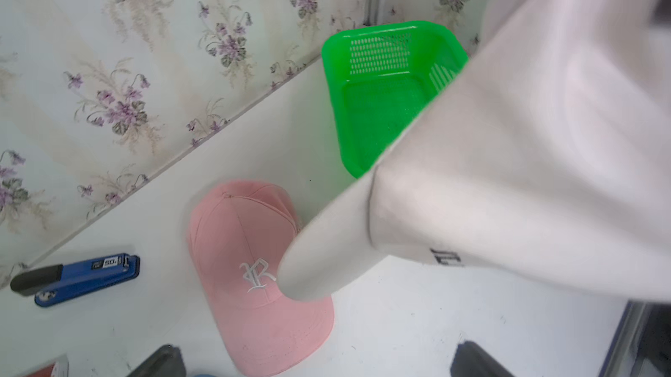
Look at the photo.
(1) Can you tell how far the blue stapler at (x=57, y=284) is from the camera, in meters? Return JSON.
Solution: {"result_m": 0.417}
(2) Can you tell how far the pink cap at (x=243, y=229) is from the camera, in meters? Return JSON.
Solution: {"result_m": 0.367}
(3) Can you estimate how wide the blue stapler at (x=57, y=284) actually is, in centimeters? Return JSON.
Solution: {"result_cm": 5.3}
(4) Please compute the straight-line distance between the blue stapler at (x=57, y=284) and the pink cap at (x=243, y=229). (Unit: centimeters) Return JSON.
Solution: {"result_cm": 30.1}
